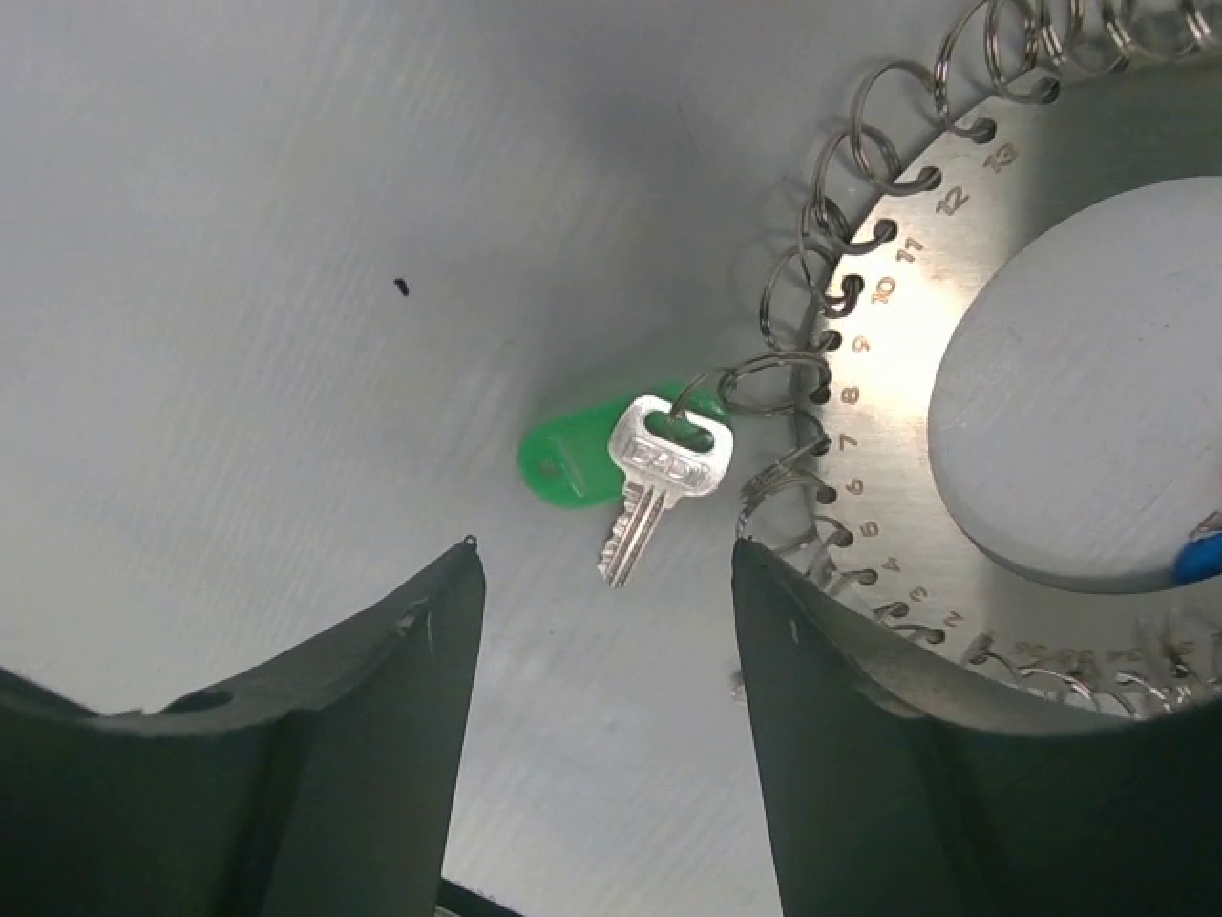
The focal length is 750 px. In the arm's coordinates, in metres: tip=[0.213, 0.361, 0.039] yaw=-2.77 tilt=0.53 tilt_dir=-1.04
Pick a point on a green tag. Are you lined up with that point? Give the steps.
Green tag: at (566, 467)
Where the gripper would land: (616, 512)
Offset right in the image ≈ -0.011 m
Offset up in the image ≈ 0.012 m
Image right, in the arm's axes = (cos(yaw), sin(yaw)) = (cos(-2.77), sin(-2.77)) = (-0.932, -0.363)
Image up, in the arm's axes = (-sin(yaw), cos(yaw)) = (0.363, -0.932)
Move = offset right * image right + offset up * image up = -0.011 * (-0.932, -0.363) + 0.012 * (0.363, -0.932) = (0.015, -0.007) m
New position = tip + move = (0.213, 0.361) + (0.015, -0.007) = (0.228, 0.354) m
Distance to move = sqrt(0.015^2 + (-0.007)^2) = 0.017 m
Lined up (within 0.02 m)? 0.017 < 0.02, so yes
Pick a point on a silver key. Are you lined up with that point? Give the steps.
Silver key: at (663, 469)
Where the gripper would land: (616, 512)
Offset right in the image ≈ 0.010 m
Offset up in the image ≈ 0.013 m
Image right, in the arm's axes = (cos(yaw), sin(yaw)) = (cos(-2.77), sin(-2.77)) = (-0.932, -0.363)
Image up, in the arm's axes = (-sin(yaw), cos(yaw)) = (0.363, -0.932)
Move = offset right * image right + offset up * image up = 0.010 * (-0.932, -0.363) + 0.013 * (0.363, -0.932) = (-0.005, -0.016) m
New position = tip + move = (0.213, 0.361) + (-0.005, -0.016) = (0.208, 0.345) m
Distance to move = sqrt((-0.005)^2 + (-0.016)^2) = 0.017 m
Lined up (within 0.02 m)? 0.017 < 0.02, so yes
